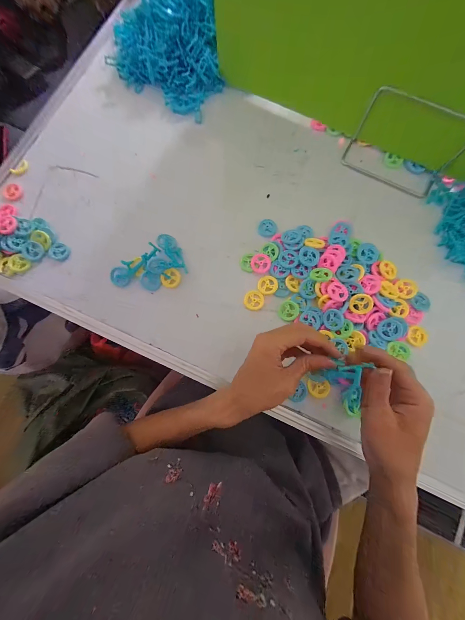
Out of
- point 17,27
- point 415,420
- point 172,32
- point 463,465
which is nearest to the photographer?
point 415,420

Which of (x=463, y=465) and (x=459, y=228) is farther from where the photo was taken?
(x=459, y=228)

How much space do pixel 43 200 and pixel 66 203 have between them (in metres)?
0.048

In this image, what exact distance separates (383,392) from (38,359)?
28.46 inches

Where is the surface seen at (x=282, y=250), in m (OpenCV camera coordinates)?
(0.076, -0.091, 0.345)

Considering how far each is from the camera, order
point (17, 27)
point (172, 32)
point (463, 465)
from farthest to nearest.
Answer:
point (17, 27) > point (172, 32) > point (463, 465)

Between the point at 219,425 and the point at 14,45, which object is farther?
the point at 14,45

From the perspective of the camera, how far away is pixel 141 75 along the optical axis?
41.8cm

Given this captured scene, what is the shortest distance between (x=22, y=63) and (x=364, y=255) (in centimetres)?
115.7

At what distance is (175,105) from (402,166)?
0.407m

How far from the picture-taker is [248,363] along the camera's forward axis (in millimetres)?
250

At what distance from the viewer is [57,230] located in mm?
362

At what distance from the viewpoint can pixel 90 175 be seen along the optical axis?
38.3 centimetres

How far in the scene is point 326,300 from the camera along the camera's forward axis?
32.4 cm

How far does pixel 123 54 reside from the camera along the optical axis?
0.417m

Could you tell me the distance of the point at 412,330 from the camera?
1.080 feet

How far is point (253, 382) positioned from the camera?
0.242m

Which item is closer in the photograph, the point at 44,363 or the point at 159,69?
the point at 159,69

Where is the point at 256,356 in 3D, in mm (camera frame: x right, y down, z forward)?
(26, 50, 248)

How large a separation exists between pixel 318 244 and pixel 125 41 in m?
0.504

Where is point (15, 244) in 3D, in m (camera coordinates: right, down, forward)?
(-0.338, -0.102, 0.356)

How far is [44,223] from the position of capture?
37.2 cm

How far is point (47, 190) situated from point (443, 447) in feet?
2.352
